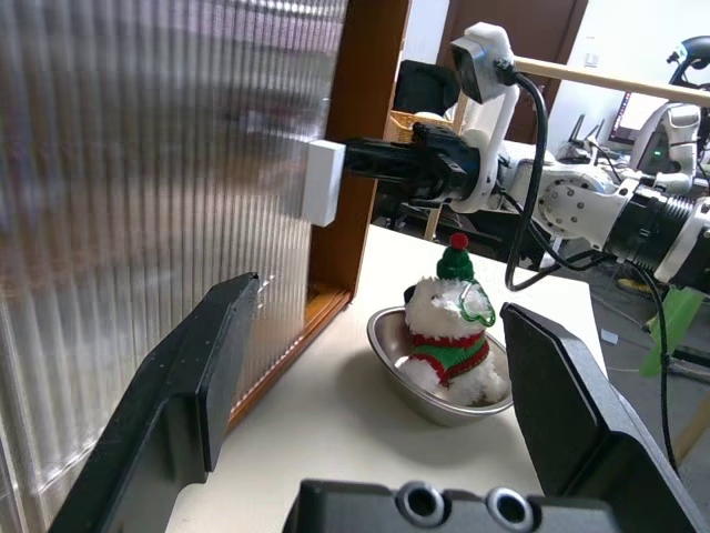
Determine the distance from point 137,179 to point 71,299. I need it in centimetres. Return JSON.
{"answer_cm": 4.7}
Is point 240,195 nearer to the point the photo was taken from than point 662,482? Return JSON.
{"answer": false}
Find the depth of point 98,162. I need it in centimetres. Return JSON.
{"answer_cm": 14.0}
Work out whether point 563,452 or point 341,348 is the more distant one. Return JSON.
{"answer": "point 341,348"}
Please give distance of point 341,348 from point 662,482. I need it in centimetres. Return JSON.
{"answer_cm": 35.9}
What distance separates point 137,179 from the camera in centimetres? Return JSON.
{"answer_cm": 15.7}
